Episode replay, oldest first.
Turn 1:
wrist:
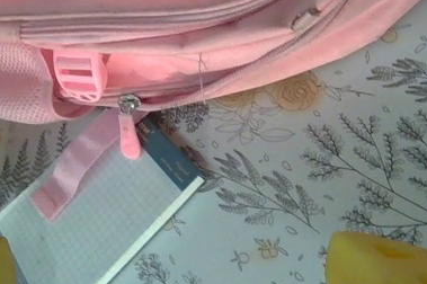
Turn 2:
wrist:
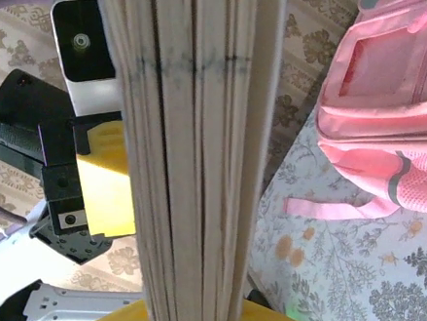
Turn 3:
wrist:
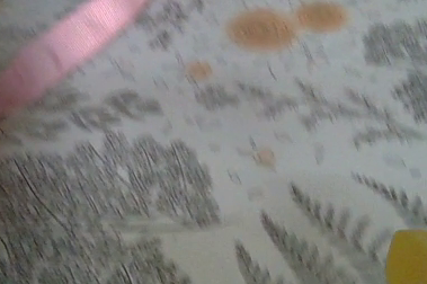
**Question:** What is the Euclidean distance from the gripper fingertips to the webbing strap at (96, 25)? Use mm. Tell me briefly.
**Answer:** Estimated at 187 millimetres.

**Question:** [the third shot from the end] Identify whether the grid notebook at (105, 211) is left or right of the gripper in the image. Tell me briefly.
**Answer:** Left, I think.

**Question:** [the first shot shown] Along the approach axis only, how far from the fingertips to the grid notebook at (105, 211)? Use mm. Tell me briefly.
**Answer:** 157 millimetres ahead.

